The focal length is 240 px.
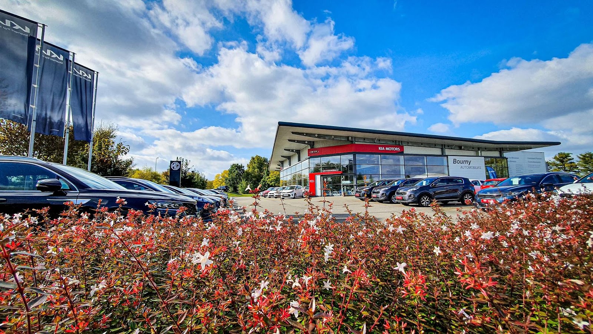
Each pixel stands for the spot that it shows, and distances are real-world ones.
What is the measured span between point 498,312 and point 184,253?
2032mm

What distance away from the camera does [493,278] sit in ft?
5.68

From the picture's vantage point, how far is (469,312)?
1.38 m

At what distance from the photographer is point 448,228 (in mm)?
3094

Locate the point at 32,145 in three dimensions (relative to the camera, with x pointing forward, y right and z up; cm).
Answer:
(1247, -1363, 110)

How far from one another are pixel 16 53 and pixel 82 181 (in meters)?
12.9

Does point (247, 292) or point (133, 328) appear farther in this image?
point (133, 328)

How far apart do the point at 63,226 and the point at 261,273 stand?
250 cm

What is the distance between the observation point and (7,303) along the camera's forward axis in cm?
115

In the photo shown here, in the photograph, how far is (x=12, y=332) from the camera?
873 millimetres

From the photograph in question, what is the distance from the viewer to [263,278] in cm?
168

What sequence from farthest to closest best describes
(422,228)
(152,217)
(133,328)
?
(152,217) > (422,228) > (133,328)

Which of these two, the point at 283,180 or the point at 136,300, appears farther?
the point at 283,180

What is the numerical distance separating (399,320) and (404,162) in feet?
117

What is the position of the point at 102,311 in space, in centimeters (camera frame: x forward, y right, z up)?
(135, -109, -81)

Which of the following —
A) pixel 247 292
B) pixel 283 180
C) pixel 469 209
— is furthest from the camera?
pixel 283 180

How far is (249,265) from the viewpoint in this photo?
6.70 ft

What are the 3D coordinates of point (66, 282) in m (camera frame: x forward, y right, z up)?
(1.29, -1.23, -0.62)

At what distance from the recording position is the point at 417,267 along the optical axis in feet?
6.50

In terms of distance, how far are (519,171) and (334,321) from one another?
58201 millimetres

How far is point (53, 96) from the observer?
13367 mm

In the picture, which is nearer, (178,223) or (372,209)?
(178,223)

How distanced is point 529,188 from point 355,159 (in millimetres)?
21765
